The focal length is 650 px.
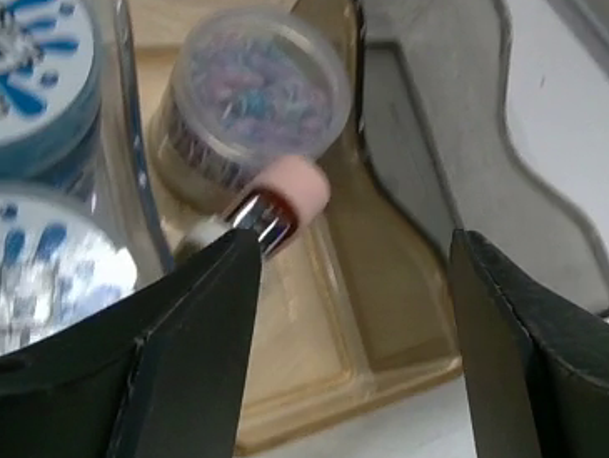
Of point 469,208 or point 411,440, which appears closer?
point 411,440

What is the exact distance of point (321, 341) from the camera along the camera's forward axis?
25.5 centimetres

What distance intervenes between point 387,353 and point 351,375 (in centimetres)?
2.4

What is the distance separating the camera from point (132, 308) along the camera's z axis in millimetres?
101

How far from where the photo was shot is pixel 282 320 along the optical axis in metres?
0.252

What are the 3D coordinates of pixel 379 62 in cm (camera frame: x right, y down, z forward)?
(3.6, -8.0, 30.7)

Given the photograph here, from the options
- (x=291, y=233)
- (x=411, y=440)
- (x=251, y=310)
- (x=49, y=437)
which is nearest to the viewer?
(x=49, y=437)

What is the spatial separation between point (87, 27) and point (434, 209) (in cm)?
17.2

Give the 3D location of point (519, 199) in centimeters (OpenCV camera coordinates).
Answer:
(9.1, -1.2, 26.7)

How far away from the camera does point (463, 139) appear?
11.44 inches

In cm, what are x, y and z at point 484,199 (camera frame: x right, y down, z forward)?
(8.0, -1.3, 28.4)

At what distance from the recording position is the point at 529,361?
74 millimetres

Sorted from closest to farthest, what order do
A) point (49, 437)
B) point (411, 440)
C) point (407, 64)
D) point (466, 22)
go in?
point (49, 437) < point (411, 440) < point (466, 22) < point (407, 64)

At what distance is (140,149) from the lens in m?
0.200

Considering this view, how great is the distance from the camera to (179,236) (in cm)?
24.5

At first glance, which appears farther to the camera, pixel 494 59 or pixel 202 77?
pixel 494 59

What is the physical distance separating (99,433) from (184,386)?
2.7 centimetres

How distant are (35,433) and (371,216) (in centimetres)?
17.8

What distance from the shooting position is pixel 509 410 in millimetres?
85

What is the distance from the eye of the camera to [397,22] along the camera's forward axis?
30.3 centimetres

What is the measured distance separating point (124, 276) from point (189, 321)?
0.213 ft

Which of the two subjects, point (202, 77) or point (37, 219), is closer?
point (37, 219)

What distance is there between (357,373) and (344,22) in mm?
131
